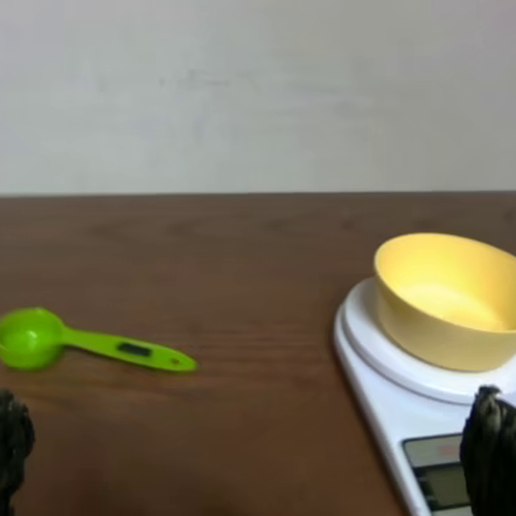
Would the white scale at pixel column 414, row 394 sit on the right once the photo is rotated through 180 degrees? no
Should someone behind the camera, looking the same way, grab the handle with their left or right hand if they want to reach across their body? right
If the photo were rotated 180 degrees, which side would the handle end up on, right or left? right
